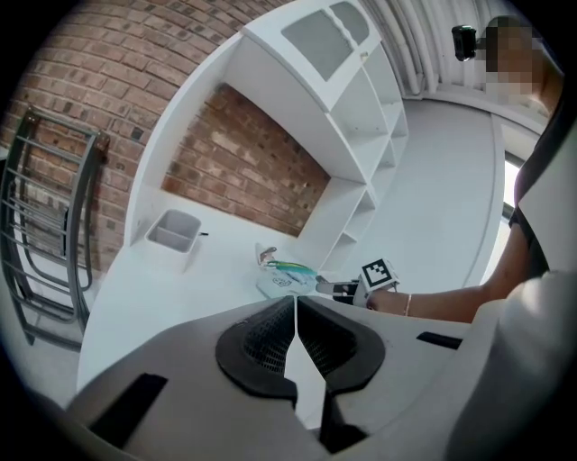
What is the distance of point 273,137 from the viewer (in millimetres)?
556

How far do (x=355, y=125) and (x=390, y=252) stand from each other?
799 millimetres

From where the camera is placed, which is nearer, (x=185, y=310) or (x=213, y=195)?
(x=185, y=310)

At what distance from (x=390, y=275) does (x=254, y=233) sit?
21.32 inches

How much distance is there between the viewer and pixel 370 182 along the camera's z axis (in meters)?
0.609

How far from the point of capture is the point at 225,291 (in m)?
0.266

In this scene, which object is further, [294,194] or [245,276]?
[294,194]

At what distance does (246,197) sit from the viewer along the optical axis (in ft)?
2.028

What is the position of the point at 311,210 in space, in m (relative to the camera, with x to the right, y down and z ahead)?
(0.135, -0.127, 0.915)

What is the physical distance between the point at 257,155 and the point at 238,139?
10.8 centimetres

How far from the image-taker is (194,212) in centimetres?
43.1

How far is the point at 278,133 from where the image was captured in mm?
559

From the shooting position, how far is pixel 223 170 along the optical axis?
50.4cm

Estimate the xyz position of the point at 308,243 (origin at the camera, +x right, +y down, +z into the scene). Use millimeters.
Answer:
(95, 82, 744)

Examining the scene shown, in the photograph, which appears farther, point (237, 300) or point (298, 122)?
point (298, 122)

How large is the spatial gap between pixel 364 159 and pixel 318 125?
37.2 cm

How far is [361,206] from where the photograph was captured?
85.5cm
